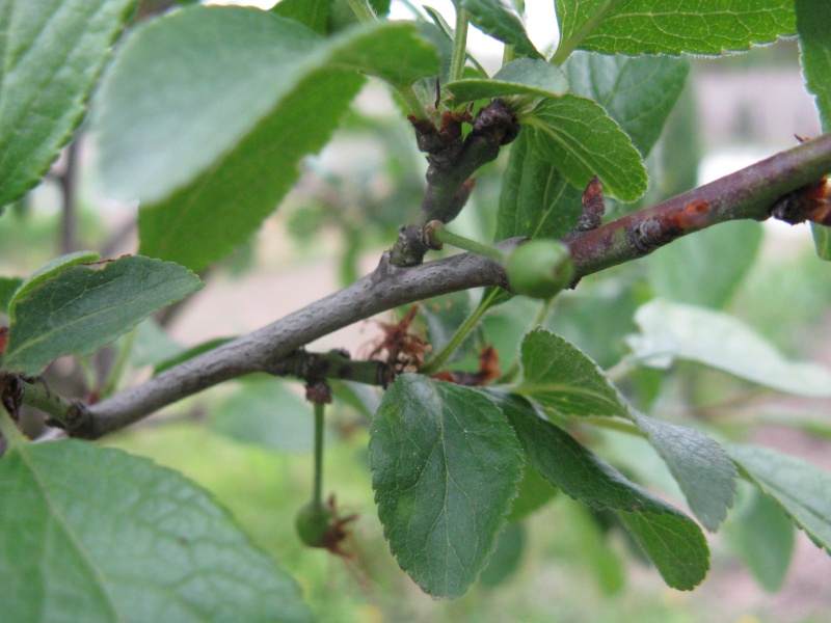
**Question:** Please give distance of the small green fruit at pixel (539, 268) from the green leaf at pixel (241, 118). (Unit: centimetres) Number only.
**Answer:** 3.8

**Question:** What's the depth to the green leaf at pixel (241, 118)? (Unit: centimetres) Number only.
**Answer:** 10.8

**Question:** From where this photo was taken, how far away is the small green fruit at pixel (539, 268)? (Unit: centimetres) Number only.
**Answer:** 12.6

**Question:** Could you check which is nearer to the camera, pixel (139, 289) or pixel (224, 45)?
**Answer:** pixel (224, 45)

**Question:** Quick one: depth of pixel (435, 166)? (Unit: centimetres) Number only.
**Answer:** 15.7

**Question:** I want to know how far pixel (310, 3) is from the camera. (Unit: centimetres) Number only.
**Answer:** 17.0

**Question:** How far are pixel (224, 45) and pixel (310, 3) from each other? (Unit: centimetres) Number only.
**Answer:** 5.6

